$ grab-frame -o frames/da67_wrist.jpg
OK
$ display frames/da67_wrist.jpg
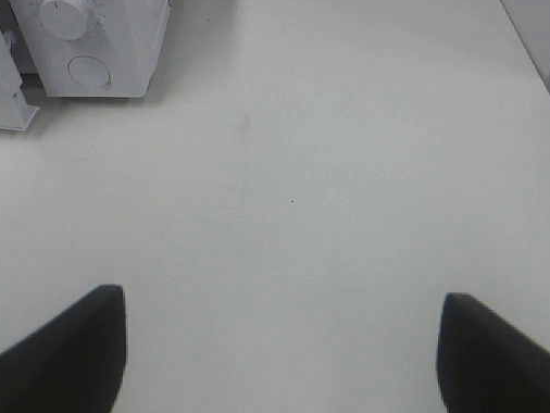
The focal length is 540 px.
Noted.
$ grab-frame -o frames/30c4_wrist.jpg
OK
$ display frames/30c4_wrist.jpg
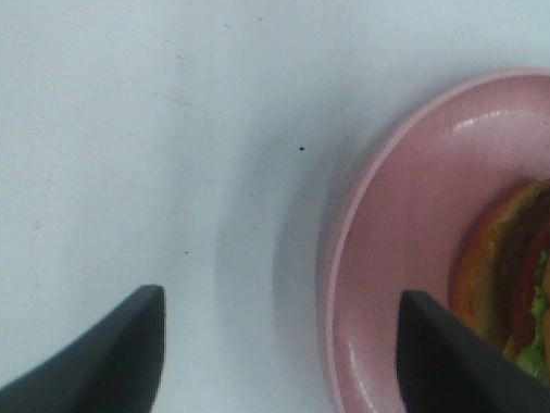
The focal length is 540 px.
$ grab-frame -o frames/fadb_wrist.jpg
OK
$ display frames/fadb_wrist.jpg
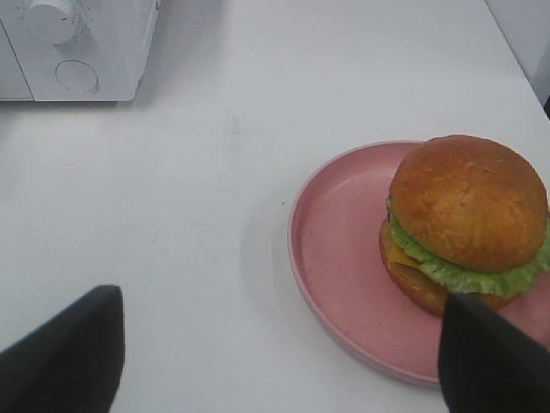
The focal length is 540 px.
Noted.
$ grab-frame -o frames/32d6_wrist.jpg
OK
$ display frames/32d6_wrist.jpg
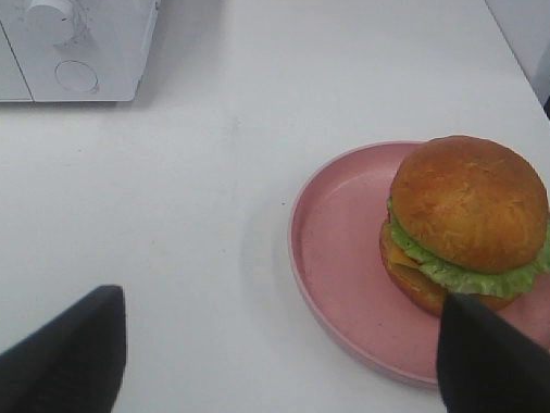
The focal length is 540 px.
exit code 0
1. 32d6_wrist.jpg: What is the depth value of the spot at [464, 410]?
About 109 mm.
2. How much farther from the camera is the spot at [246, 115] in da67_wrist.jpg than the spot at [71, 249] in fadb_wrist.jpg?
81 mm.
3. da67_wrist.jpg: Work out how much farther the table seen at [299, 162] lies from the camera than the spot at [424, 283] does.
About 79 mm.
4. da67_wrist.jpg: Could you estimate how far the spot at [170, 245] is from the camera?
About 416 mm.
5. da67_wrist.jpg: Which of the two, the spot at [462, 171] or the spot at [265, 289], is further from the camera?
The spot at [462, 171].
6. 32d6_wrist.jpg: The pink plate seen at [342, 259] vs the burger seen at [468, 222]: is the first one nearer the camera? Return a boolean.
False
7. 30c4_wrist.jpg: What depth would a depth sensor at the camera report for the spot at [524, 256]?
About 220 mm.
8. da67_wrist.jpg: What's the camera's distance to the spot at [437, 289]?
About 388 mm.
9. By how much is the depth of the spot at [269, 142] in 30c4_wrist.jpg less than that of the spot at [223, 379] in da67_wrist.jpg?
123 mm.
